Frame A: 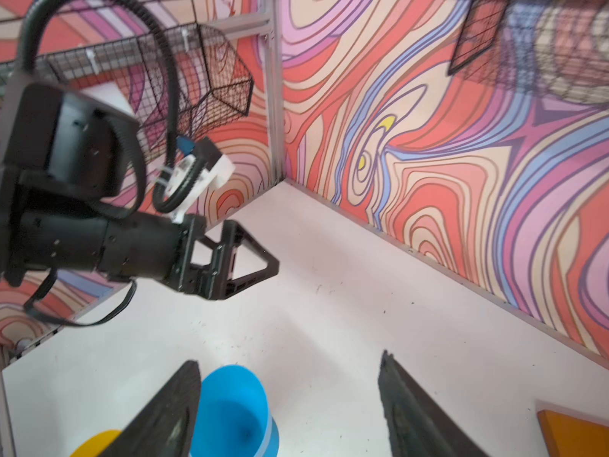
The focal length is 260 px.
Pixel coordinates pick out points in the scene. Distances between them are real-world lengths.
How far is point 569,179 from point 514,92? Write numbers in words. One hundred forty-four millimetres.
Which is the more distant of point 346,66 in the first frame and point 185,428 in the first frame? Point 346,66 in the first frame.
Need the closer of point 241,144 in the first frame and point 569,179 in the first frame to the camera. Point 569,179 in the first frame.
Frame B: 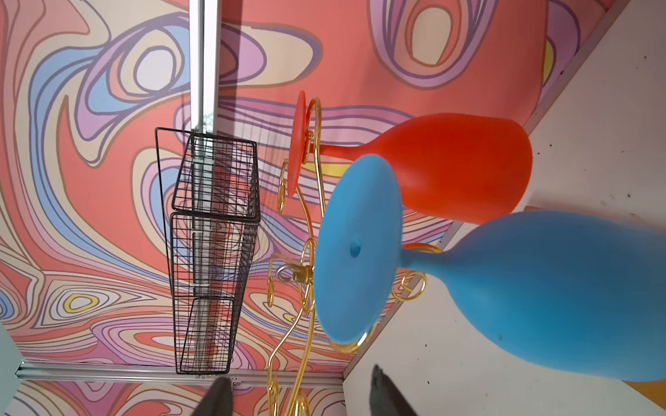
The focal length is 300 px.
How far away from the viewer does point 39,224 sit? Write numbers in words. Four hundred eighty-eight millimetres.
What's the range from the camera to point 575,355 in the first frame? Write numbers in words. Four hundred sixty-seven millimetres.
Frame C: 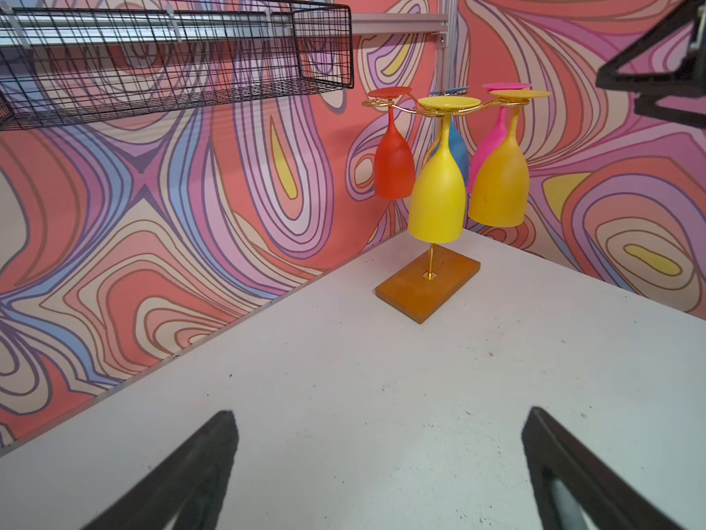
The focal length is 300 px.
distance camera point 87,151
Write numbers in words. Four hundred thirty-one millimetres.
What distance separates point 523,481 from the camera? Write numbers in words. Three hundred thirty-one millimetres.
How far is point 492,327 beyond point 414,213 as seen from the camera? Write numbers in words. Eighty-eight millimetres.
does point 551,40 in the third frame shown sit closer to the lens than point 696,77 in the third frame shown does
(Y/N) N.
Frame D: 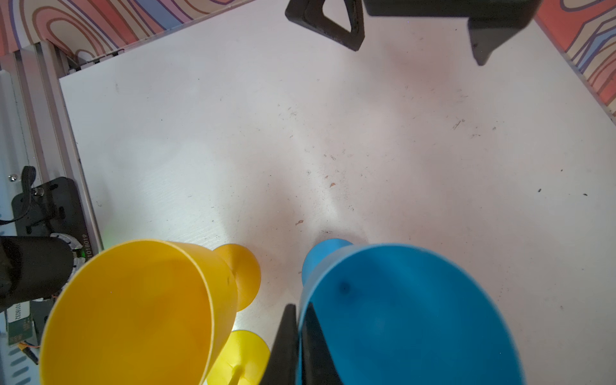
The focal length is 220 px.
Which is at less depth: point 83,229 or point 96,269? Point 96,269.
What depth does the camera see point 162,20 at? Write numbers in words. Three hundred sixty-nine millimetres.
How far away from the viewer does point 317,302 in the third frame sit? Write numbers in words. Six hundred twenty-eight millimetres.
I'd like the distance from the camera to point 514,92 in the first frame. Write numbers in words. Four hundred millimetres.
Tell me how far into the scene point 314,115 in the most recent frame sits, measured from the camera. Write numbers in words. Three hundred five millimetres.
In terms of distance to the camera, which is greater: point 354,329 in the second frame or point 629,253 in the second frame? Point 629,253 in the second frame.
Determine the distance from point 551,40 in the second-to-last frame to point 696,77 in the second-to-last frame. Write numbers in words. Four hundred ninety-four millimetres.
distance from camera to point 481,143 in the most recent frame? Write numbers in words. Three hundred one millimetres.
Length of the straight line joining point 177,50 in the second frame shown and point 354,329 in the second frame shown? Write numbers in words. Three hundred ninety-five millimetres.
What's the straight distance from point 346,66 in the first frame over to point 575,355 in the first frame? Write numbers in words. Six hundred thirty-three millimetres.
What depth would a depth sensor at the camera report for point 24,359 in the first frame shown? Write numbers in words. Four hundred seventeen millimetres.
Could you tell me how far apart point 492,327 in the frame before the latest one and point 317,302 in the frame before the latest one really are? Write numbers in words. Three hundred forty-two millimetres.
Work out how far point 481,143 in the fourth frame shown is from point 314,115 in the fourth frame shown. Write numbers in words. Two hundred thirty-six millimetres.
